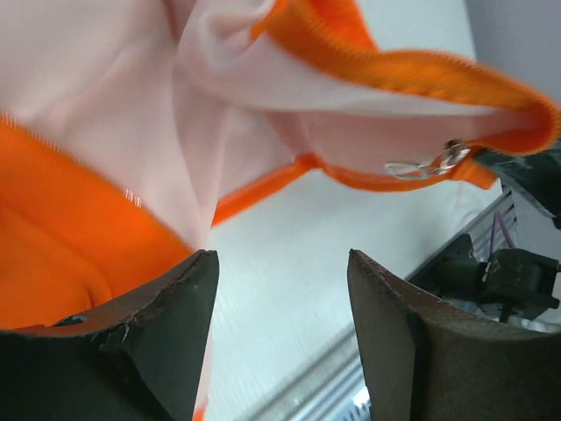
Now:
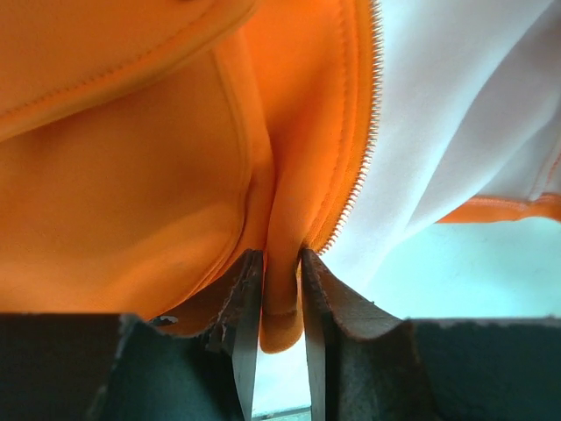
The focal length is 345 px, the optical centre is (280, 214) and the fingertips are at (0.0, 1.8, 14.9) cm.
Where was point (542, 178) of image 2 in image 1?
[286, 147]
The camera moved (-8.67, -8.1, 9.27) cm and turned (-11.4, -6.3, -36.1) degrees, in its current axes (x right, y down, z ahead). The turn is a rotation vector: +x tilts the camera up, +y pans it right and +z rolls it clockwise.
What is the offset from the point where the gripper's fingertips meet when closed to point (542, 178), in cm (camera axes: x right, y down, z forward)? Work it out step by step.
In image 1: (286, 147)
Lens distortion: small
Without the rotation = (286, 147) rotated by (11.4, 6.3, 36.1) degrees = (386, 105)
Parallax in x = 386 - 542 = -156 px
Pixels from centre = 386 - 280 = 106 px
Depth = (focal length × move right - pixels from centre × move ahead) / parallax = (345 × (-8.67) - 106 × 9.27) / (-156) = (-2991.15 - 982.62) / (-156) = -3973.77 / (-156) = 25.5 cm
Right of the camera ≈ 19.6 cm
Down from the camera ≈ -2.7 cm
Offset = (right, down, depth) - fingertips = (19.6, -2.7, 25.5) - (0.0, 1.8, 14.9) = (19.6, -4.5, 10.6) cm
Between the fingers? no
